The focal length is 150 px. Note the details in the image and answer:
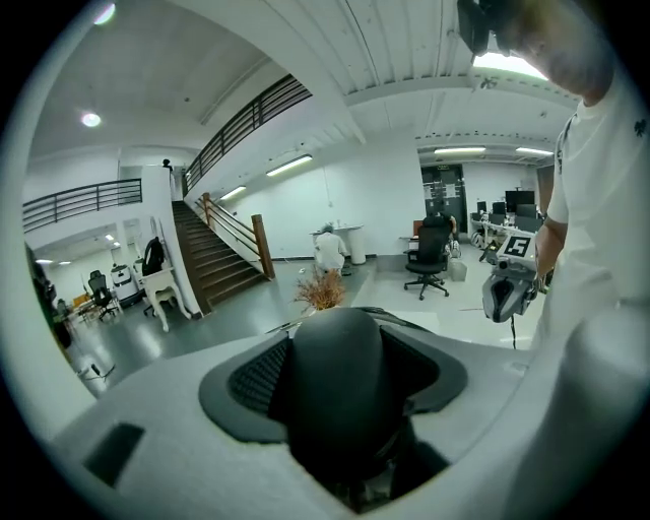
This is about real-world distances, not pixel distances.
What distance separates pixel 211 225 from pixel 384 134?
472.0 centimetres

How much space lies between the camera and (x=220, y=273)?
250.5 centimetres

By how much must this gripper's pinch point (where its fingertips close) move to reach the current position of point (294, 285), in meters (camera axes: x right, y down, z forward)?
(-0.611, 0.432, 2.402)

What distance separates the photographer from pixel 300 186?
354.9 centimetres

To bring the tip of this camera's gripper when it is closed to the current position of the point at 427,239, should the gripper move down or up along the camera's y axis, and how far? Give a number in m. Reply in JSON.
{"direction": "up", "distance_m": 0.341}

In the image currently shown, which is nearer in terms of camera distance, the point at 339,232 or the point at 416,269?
the point at 416,269

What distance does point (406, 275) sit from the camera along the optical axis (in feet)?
9.170

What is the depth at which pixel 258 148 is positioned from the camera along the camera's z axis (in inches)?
96.96

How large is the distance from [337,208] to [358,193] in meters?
0.559

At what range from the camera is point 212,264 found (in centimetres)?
257.9

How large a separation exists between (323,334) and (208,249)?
151.29 inches

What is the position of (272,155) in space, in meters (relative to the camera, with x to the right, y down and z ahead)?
(-1.254, -2.224, 2.894)

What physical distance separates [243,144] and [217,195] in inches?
101.43

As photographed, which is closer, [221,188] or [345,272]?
[345,272]

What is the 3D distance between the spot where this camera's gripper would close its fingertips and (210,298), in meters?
2.685

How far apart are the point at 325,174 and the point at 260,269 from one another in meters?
2.544

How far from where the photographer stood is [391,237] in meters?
3.033

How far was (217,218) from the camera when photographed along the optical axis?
3550 mm

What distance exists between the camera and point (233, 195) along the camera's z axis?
4.605 metres

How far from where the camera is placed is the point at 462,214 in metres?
4.130

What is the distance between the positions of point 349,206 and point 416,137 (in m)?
2.322

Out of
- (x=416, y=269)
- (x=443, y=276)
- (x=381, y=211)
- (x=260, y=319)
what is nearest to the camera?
(x=260, y=319)

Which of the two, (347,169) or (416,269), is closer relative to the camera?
(416,269)

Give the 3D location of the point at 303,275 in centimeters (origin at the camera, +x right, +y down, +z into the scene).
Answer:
(-51.5, 36.1, 291.5)

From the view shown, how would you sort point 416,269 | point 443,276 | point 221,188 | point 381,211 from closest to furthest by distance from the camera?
1. point 416,269
2. point 443,276
3. point 381,211
4. point 221,188

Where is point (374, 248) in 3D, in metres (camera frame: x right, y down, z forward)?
(0.963, -0.191, 3.253)

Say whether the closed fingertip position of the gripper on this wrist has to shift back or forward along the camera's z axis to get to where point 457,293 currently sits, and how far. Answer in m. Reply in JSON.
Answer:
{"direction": "forward", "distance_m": 1.750}
